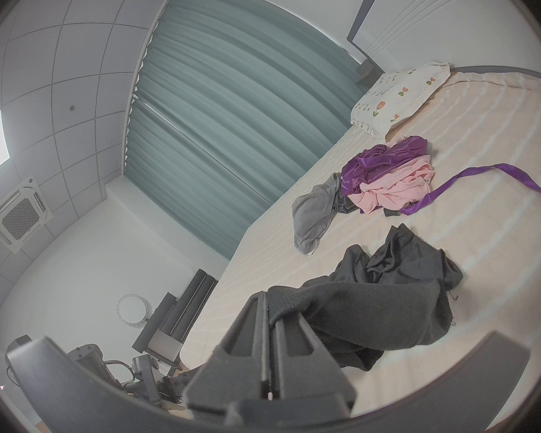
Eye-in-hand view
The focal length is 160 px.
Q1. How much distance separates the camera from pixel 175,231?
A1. 2.65 metres.

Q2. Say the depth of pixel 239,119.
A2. 1.49 metres.

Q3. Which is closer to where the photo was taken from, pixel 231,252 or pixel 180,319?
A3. Pixel 180,319.

